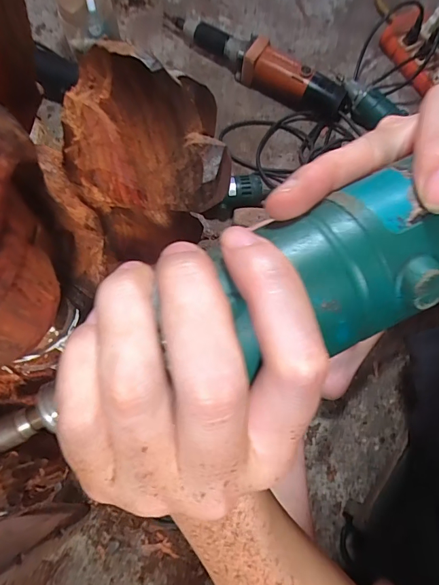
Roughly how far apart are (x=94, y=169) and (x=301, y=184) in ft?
0.221

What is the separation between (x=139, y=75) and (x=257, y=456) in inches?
4.64

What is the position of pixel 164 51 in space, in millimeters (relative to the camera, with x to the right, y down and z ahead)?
(-111, -489, 773)

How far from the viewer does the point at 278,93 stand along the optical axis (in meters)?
0.738

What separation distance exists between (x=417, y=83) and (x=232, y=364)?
33.89 inches

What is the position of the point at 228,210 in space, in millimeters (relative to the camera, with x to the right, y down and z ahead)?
(16, -142, 654)

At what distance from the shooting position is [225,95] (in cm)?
77.2

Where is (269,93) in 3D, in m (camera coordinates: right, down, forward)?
(0.098, -0.392, 0.748)

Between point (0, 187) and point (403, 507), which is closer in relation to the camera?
point (0, 187)

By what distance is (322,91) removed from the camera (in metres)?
0.709

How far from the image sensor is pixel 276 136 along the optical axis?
0.746 meters

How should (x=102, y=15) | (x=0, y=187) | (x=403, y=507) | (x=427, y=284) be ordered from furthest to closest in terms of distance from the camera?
(x=102, y=15), (x=403, y=507), (x=427, y=284), (x=0, y=187)

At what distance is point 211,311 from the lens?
0.096m

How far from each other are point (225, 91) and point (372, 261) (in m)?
0.765

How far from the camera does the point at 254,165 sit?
2.379 ft

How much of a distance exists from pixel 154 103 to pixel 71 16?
0.720m

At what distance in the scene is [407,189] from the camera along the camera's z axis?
4.80 inches

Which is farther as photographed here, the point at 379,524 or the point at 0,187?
the point at 379,524

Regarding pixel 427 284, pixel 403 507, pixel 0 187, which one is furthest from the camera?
pixel 403 507

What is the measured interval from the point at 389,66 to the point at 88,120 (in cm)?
83.5

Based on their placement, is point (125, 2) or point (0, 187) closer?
point (0, 187)

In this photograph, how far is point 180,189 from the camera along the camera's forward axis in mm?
130

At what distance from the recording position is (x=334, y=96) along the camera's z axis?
708mm
